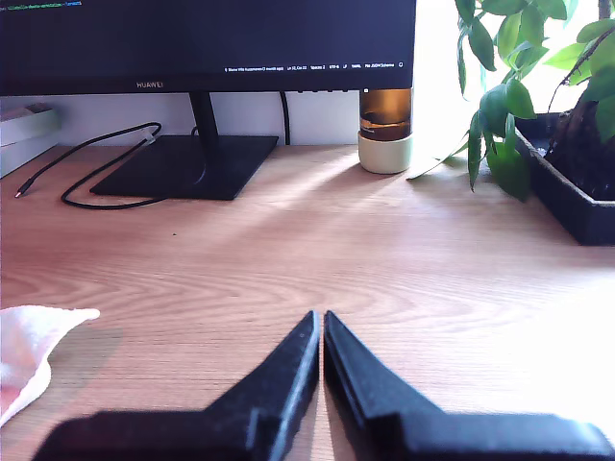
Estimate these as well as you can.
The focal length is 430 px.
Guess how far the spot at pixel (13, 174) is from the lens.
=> 57.0 cm
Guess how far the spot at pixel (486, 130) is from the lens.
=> 43.9 cm
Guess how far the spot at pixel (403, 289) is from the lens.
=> 32.3 cm
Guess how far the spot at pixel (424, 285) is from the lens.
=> 32.5 cm
